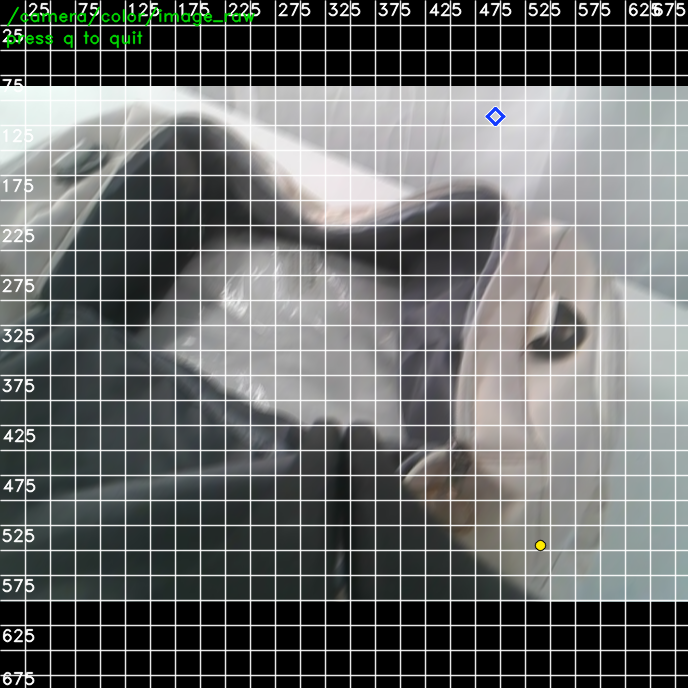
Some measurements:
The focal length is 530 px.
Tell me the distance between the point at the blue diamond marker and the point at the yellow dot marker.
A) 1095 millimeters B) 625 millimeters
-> B) 625 millimeters
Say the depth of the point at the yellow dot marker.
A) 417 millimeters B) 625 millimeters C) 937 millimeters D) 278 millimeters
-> D) 278 millimeters
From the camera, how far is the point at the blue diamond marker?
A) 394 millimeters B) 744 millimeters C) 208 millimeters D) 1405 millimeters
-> B) 744 millimeters
